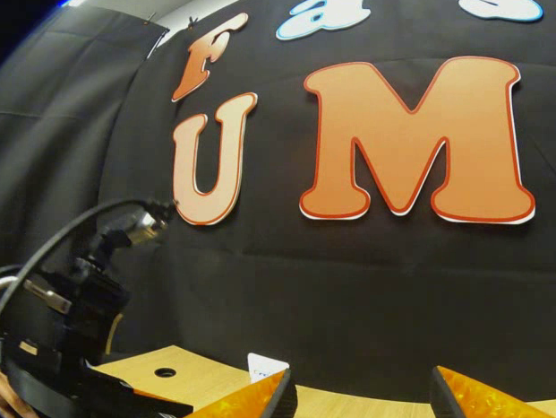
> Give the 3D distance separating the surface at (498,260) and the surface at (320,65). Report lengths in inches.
It's about 19.4 inches.
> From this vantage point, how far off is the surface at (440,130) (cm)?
Depth: 34.7 centimeters.
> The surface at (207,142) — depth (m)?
Approximately 0.644 meters.
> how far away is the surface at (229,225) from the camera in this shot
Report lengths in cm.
Estimated at 57.7 centimeters.
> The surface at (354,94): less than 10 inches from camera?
no
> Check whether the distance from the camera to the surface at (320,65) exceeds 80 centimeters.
no
